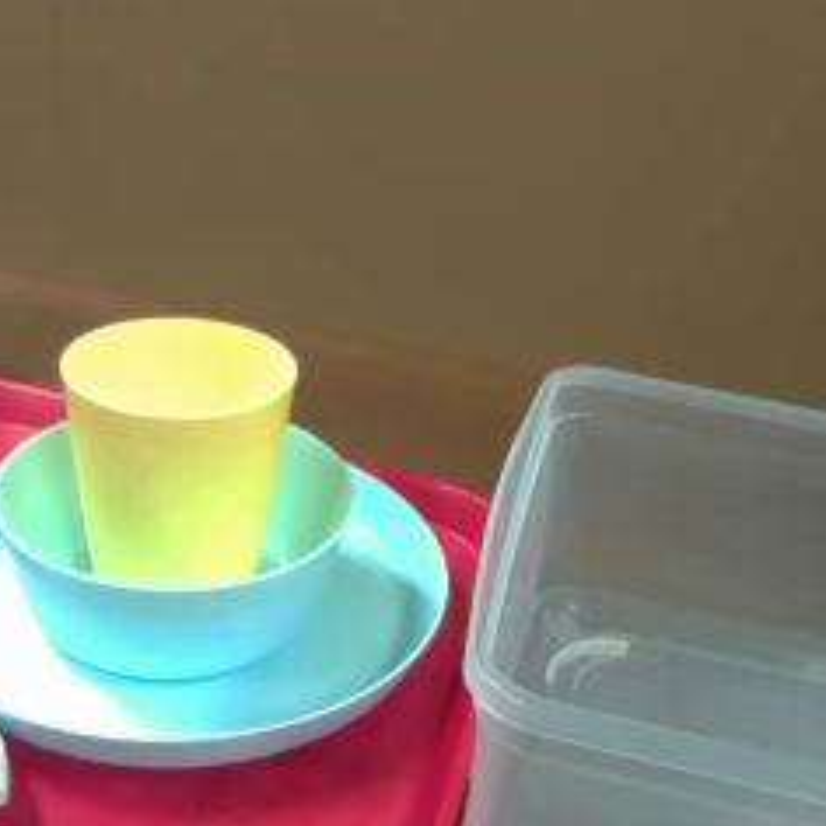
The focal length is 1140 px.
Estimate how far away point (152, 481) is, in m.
0.348
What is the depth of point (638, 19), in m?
0.550
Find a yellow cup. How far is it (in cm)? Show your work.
Location: (176, 379)
Edges: (75, 451), (278, 451)
Size in the image = 278 - 75 = 203 px
Real size ≈ 6.2 cm
Depth = focal length × real size / size in the image = 1140 × 6.2 / 203 = 34.8 cm
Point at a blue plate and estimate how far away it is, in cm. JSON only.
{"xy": [236, 715], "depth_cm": 34.8}
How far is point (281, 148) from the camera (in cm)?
61.0
